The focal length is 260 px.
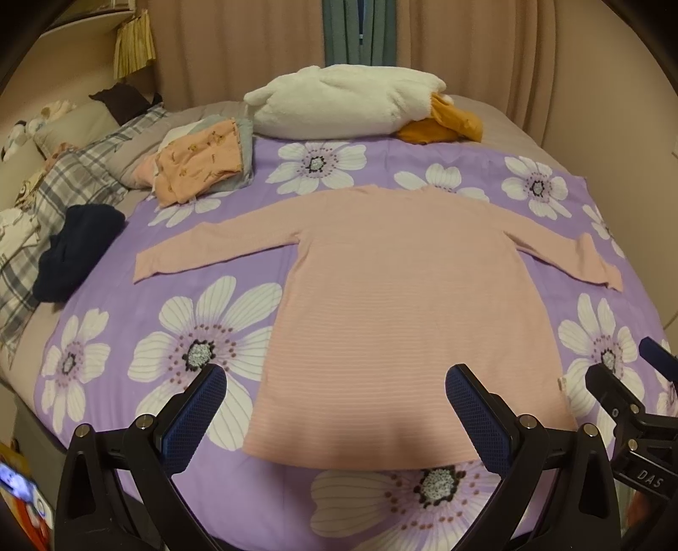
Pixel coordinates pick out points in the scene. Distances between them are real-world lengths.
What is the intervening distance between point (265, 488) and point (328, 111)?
68.1cm

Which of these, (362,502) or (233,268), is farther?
(233,268)

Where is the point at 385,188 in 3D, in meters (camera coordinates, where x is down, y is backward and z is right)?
(-0.215, -0.517, 0.100)

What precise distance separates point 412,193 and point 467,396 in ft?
1.624

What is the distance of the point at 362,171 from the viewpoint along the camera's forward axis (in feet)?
1.850

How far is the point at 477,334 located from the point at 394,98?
53.6 cm

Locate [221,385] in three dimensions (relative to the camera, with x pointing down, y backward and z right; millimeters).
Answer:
(41, -101, -51)

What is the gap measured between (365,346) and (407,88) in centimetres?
56.2

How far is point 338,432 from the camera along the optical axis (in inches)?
8.78

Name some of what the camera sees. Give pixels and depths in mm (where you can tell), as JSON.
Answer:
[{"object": "dark navy garment", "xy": [72, 250]}, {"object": "purple flowered sheet", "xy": [127, 314], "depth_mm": 333}, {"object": "white plush pillow", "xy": [343, 106], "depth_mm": 492}]

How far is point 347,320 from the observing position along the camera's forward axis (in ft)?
1.005

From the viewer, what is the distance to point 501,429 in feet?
0.200

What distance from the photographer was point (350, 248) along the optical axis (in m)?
0.394

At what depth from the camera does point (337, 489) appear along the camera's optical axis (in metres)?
0.187

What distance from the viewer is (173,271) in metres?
0.390

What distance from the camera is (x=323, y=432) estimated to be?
22.3 cm

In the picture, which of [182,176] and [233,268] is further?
[182,176]

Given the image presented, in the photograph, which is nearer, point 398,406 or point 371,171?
point 398,406
